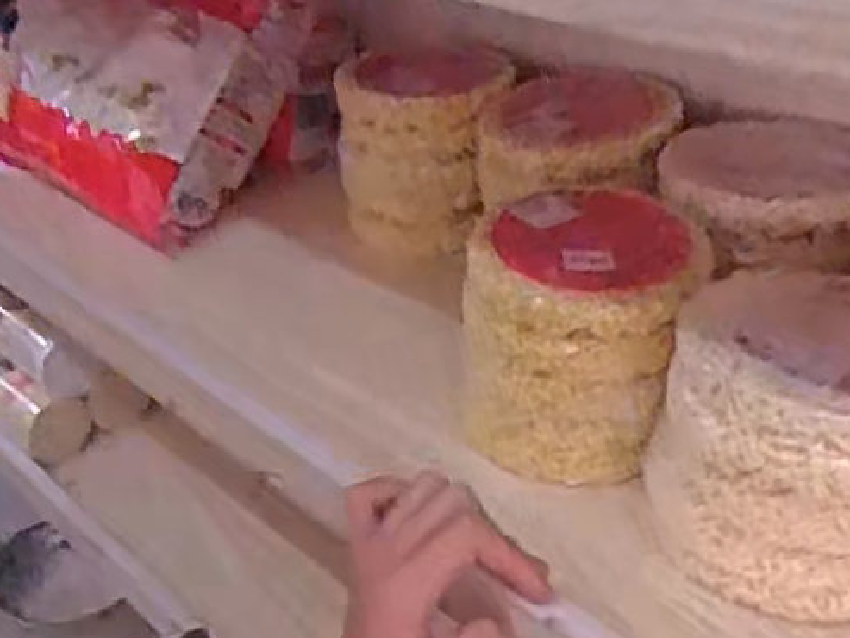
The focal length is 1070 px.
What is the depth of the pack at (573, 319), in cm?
52.3
